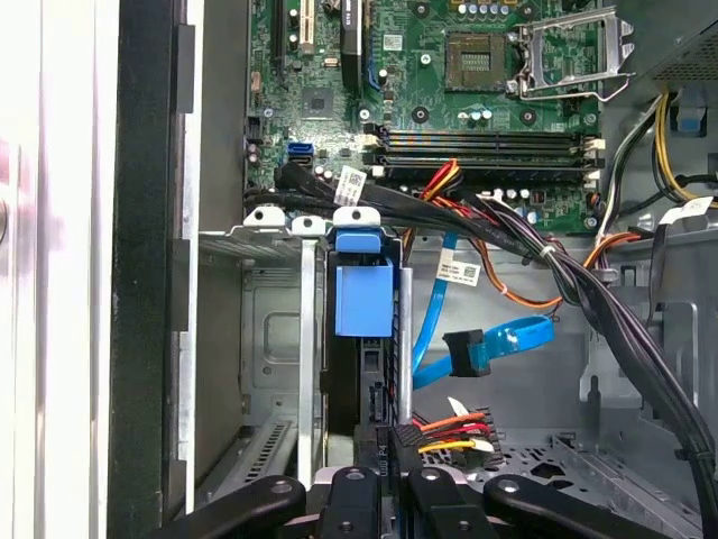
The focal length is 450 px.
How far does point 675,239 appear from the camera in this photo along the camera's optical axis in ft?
0.741

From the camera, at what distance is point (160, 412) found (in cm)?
14.6

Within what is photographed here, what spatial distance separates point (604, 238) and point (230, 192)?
9.38 inches

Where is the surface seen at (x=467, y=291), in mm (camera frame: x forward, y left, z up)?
(320, -80, -12)

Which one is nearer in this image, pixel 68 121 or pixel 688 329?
pixel 688 329

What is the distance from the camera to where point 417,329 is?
315 mm

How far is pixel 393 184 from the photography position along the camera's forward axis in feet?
0.989

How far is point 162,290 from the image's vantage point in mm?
147

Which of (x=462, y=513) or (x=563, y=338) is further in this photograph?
(x=563, y=338)

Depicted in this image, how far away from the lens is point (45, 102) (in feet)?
1.066

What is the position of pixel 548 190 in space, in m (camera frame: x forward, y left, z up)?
(0.305, -0.132, 0.058)

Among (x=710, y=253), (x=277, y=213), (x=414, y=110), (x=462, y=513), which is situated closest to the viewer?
(x=462, y=513)

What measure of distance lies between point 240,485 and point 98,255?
21.3cm

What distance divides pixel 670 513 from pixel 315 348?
0.658 ft

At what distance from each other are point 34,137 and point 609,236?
410 mm

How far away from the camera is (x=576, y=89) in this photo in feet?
0.969

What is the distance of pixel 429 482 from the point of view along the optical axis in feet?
0.364

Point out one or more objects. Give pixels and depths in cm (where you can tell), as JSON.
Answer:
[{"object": "red-and-yellow disk wire", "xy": [451, 445]}, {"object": "white labels", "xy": [456, 270], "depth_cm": 26.4}, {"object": "blue cable", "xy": [495, 343]}]
